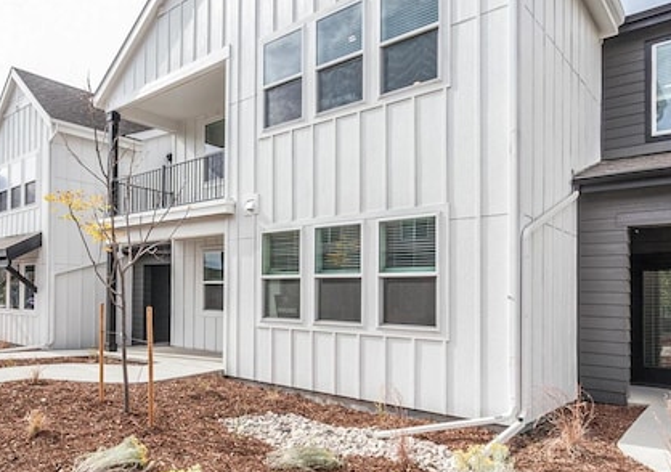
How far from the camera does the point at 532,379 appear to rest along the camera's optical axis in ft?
18.0

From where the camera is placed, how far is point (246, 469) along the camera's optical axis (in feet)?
12.9

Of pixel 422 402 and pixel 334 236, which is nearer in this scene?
pixel 422 402

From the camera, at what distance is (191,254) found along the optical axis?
36.3 feet

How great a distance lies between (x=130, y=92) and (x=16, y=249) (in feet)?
17.7

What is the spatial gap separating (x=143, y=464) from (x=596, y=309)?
636 cm

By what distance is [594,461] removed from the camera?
4562mm

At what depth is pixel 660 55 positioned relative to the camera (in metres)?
8.03

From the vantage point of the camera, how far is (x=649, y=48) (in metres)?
8.14

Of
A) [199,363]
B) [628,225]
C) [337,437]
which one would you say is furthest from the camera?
[199,363]

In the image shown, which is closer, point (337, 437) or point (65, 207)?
point (337, 437)

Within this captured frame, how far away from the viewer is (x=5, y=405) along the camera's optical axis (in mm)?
5571

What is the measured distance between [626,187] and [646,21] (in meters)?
2.86

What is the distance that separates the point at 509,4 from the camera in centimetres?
551

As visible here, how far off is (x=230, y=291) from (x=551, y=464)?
203 inches

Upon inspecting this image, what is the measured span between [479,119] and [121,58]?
7897mm

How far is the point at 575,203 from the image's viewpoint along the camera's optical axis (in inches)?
293

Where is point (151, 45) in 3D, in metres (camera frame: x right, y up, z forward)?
(-3.79, 3.90, 9.77)

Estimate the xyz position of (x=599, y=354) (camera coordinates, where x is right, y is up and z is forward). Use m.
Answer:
(3.67, -1.67, 7.18)

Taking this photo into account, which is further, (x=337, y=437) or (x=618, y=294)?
(x=618, y=294)

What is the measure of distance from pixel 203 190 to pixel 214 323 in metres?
2.97

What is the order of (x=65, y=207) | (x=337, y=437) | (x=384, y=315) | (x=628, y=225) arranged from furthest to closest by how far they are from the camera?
(x=65, y=207) → (x=628, y=225) → (x=384, y=315) → (x=337, y=437)

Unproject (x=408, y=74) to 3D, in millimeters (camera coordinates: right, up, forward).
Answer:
(874, 1990, 6229)
